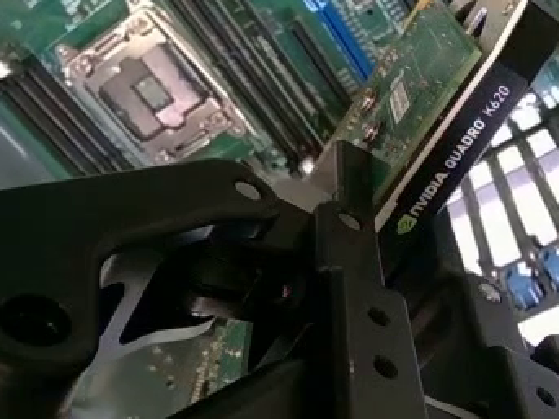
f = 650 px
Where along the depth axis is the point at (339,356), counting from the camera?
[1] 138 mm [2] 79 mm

[2] 79 mm

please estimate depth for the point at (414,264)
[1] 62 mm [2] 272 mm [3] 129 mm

[3] 129 mm

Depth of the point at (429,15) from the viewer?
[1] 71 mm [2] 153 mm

[2] 153 mm

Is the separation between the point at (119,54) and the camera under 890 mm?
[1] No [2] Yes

[2] Yes

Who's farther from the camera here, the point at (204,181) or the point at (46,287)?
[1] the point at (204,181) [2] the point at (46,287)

[1] the point at (204,181)

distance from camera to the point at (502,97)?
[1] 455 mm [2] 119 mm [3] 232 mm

[2] 119 mm

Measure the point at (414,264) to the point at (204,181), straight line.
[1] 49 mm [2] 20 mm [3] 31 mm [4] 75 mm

[1] 49 mm

